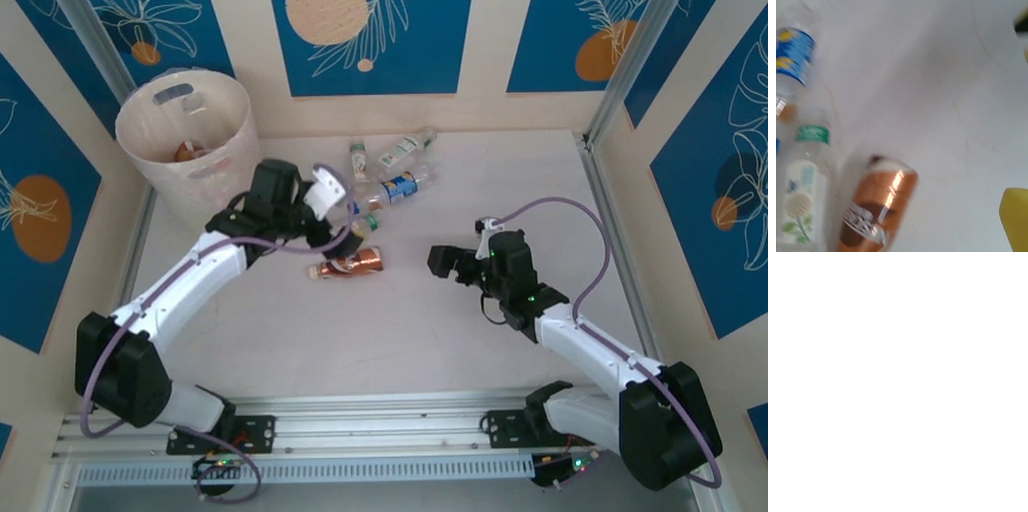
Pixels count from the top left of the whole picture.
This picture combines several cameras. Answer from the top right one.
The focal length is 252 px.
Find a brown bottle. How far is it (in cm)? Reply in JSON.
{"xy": [874, 212], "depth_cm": 23.3}
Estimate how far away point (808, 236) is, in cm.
22.7
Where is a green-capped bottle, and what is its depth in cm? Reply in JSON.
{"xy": [803, 198], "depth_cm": 24.1}
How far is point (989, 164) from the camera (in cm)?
30.9
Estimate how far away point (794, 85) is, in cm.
32.3
